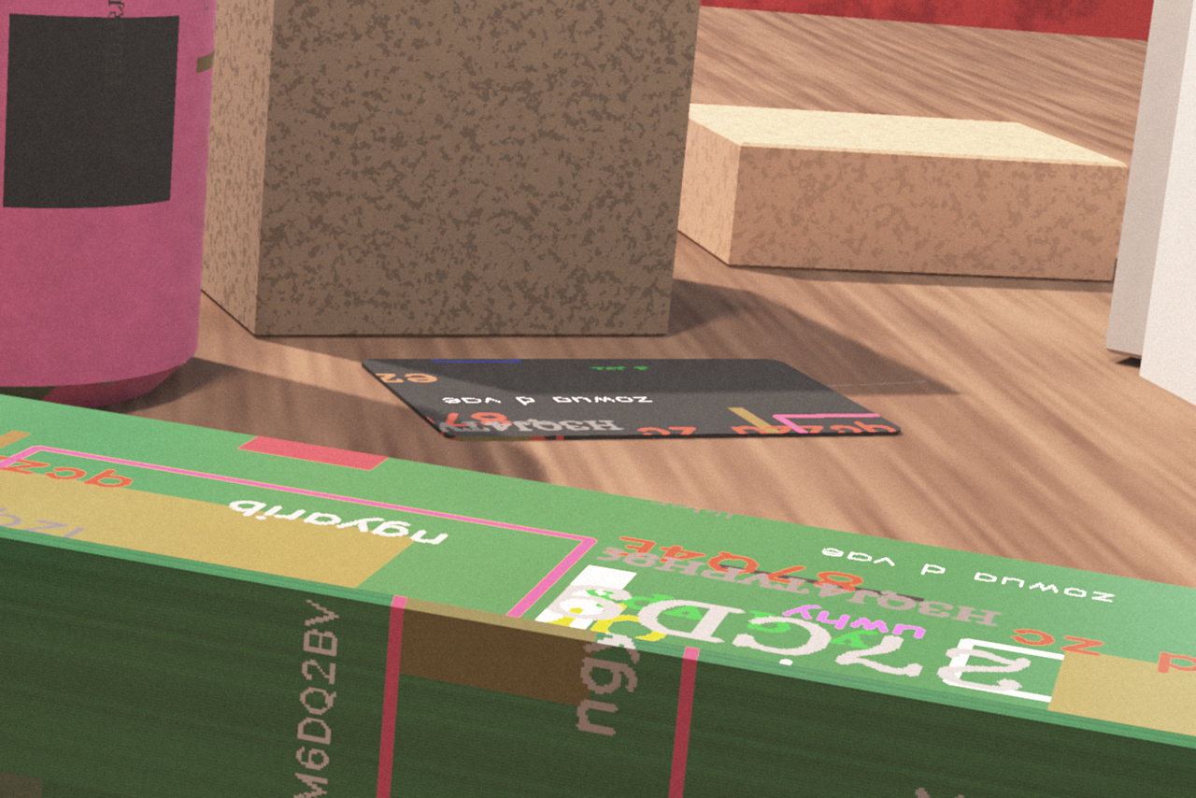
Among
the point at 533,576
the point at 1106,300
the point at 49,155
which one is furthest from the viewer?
the point at 1106,300

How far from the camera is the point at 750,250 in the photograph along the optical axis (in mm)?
598

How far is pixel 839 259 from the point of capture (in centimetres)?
60.4

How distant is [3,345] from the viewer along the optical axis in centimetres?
40.6

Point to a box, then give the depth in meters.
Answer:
(897,195), 0.604 meters

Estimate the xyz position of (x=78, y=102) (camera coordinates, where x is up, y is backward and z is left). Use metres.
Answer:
(0.047, -0.401, 0.082)

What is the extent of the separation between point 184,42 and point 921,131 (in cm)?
27.1

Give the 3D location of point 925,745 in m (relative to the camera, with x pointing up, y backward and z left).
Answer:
(-0.030, -0.223, -0.029)

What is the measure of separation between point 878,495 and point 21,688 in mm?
197

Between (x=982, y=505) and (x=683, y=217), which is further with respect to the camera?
(x=683, y=217)

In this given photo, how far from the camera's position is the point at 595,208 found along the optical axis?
0.504 metres

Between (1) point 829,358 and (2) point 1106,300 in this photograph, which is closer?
(1) point 829,358

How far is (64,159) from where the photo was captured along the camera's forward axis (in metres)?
0.402

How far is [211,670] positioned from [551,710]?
3.3 cm

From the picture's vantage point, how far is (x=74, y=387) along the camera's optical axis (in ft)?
1.357

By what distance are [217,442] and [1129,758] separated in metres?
0.110

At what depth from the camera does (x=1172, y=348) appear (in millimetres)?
510

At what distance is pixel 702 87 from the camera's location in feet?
3.111
